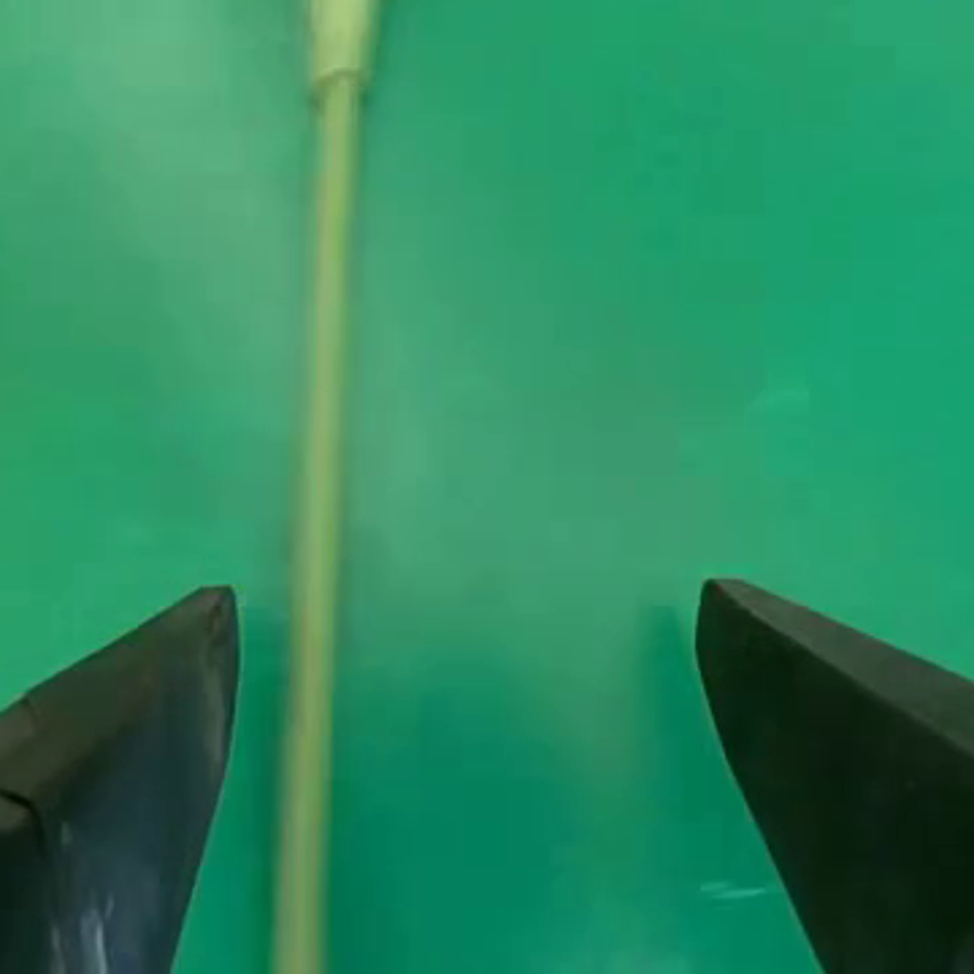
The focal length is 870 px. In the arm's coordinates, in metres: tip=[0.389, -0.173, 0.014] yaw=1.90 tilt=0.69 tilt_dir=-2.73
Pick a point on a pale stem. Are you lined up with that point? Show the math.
Pale stem: pixel (315, 515)
Where the gripper would land, going straight down: (458, 643)
Error right in the image ≈ -0.019 m
Error up in the image ≈ 0.018 m
Image right, in the arm's axes = (cos(yaw), sin(yaw)) = (cos(1.90), sin(1.90)) = (-0.323, 0.946)
Image up, in the arm's axes = (-sin(yaw), cos(yaw)) = (-0.946, -0.323)
Move = error right × image right + error up × image up = -0.019 × (-0.323, 0.946) + 0.018 × (-0.946, -0.323) = (-0.011, -0.024) m
New position = tip + move = (0.389, -0.173) + (-0.011, -0.024) = (0.378, -0.197) m
Length of the move = √((-0.011)² + (-0.024)²) = 0.026 m
Lined up (within 0.02 m)? 0.026 ≥ 0.02, so no
